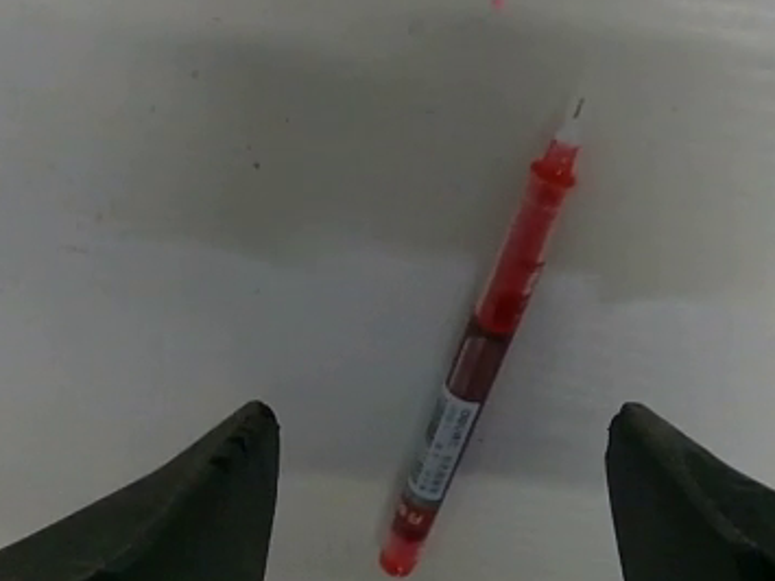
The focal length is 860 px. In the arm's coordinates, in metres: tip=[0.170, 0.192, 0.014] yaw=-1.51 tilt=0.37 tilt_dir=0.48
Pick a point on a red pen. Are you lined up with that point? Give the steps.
Red pen: pixel (487, 346)
Going straight down, the gripper lands at: (465, 335)
Offset right in the image: about 0.005 m
Offset up in the image: about -0.001 m
Image right, in the arm's axes = (cos(yaw), sin(yaw)) = (cos(-1.51), sin(-1.51)) = (0.061, -0.998)
Image up, in the arm's axes = (-sin(yaw), cos(yaw)) = (0.998, 0.061)
Move = offset right * image right + offset up * image up = 0.005 * (0.061, -0.998) + (-0.001) * (0.998, 0.061) = (-0.001, -0.005) m
Goal = tip + move = (0.170, 0.192) + (-0.001, -0.005) = (0.169, 0.187) m
Length of the move = sqrt((-0.001)^2 + (-0.005)^2) = 0.005 m
Lined up (within 0.02 m)? 0.005 < 0.02, so yes
